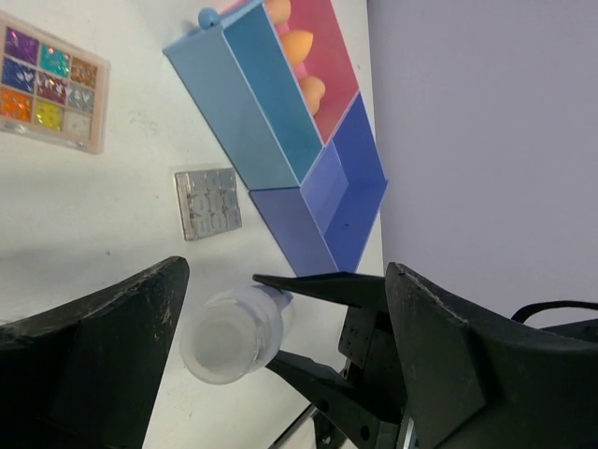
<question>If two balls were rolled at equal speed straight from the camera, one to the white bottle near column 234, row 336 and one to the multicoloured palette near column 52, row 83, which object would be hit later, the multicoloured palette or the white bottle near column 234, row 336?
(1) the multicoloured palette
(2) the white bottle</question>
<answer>(1) the multicoloured palette</answer>
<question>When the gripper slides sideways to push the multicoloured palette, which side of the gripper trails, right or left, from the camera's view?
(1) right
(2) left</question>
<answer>(1) right</answer>
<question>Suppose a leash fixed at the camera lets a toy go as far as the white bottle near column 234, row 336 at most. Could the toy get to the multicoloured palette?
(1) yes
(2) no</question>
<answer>(2) no</answer>
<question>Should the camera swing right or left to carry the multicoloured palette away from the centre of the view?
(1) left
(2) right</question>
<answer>(2) right</answer>
